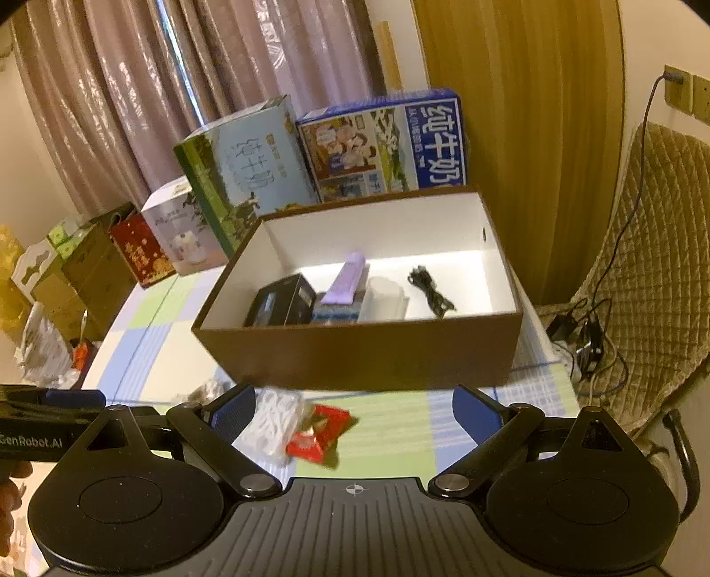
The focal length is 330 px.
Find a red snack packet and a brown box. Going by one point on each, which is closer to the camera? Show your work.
Red snack packet: at (309, 443), depth ≈ 31.7 cm
Brown box: at (442, 231), depth ≈ 48.3 cm
Depths: 31.7 < 48.3
Closer to the camera: red snack packet
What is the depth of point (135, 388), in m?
0.46
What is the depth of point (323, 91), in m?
1.21
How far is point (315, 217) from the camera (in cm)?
49.5
